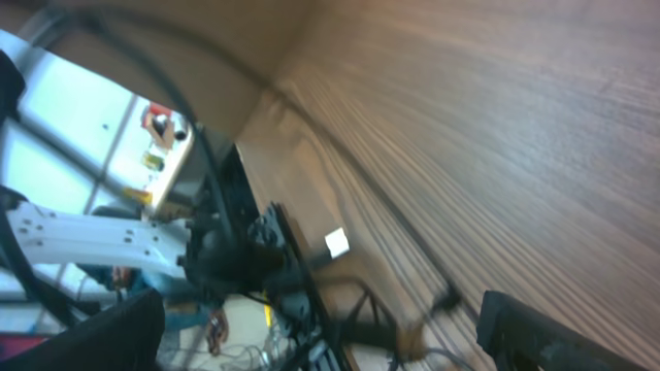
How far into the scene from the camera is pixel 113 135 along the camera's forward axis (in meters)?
2.093

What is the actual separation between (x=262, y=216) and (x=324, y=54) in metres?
0.354

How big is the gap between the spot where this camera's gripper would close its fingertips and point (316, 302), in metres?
0.362

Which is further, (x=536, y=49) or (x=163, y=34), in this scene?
(x=163, y=34)

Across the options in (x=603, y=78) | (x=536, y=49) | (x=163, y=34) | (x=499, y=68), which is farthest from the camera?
(x=163, y=34)

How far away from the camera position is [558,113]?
0.942 ft

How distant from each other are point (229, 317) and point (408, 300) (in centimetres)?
225.7

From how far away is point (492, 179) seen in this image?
0.314 m

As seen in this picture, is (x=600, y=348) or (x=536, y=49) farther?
(x=536, y=49)

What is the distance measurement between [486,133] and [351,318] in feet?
0.840

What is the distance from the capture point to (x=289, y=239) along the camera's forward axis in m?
0.534

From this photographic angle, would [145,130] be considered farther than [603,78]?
Yes

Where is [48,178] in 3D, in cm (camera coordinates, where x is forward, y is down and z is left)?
(209.0, -3.9, 175.4)

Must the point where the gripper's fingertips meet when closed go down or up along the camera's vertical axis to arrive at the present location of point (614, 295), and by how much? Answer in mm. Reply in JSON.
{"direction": "down", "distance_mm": 39}

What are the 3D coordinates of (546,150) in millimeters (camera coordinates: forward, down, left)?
(284, -29, -188)

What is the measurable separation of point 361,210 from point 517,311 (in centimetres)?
36.3

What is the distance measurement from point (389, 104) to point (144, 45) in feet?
2.090

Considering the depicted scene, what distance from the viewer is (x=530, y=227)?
27.5 centimetres

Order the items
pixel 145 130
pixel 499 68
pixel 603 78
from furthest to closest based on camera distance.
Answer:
pixel 145 130, pixel 499 68, pixel 603 78

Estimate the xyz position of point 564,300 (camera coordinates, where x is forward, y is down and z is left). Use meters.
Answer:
(0.241, 0.084, -0.173)

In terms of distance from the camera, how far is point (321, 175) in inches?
21.50

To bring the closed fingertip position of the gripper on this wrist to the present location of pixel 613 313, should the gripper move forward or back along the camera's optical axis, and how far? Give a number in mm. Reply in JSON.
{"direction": "forward", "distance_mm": 124}

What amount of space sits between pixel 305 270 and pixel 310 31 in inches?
22.42

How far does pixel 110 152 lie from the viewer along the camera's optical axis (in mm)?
2131

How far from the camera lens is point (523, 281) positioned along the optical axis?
266mm

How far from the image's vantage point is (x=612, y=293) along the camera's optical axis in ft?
0.728

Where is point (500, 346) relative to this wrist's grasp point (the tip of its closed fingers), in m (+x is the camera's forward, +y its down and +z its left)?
(-0.008, 0.008, -0.046)
